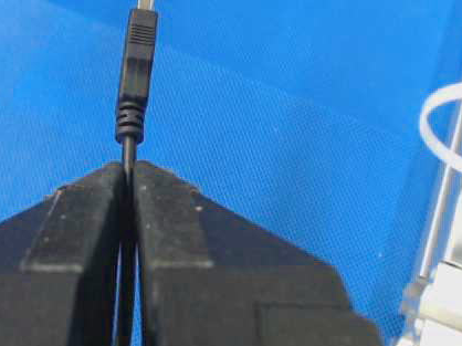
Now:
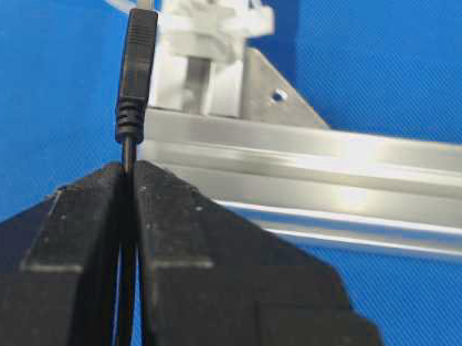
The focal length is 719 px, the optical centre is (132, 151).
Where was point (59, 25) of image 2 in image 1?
[334, 134]
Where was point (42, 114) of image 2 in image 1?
[305, 227]
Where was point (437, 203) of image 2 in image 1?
out of view
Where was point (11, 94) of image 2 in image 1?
[276, 197]
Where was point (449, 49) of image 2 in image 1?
out of view
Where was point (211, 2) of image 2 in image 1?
out of view
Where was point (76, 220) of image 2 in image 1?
on the gripper
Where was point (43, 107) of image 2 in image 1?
[307, 220]
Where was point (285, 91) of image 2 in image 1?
out of view
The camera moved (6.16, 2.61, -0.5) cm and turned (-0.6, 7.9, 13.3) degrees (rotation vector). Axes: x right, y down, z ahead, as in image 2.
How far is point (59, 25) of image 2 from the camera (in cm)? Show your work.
Same point in image 1: (334, 134)
Lens distortion: small
Corrected for the turn = (334, 134) rotated by (0.6, -7.9, -13.3) degrees = (222, 94)
Disparity in x = 222 - 59 = 163 px
Pixels from centre = 222 - 132 = 90 px
Depth = (focal length * move right - pixels from centre * move ahead) / disparity = (719 * 6.16 - 90 * (-0.5)) / 163 = (4429.04 - (-45)) / 163 = 4474.04 / 163 = 27.4 cm
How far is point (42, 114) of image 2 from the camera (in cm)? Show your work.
Same point in image 1: (305, 227)
Lens distortion: small
Corrected for the turn = (305, 227) rotated by (0.6, -7.9, -13.3) degrees = (215, 188)
Disparity in x = 215 - 42 = 173 px
Pixels from centre = 215 - 132 = 83 px
Depth = (focal length * move right - pixels from centre * move ahead) / disparity = (719 * 6.16 - 83 * (-0.5)) / 173 = (4429.04 - (-41.5)) / 173 = 4470.54 / 173 = 25.8 cm
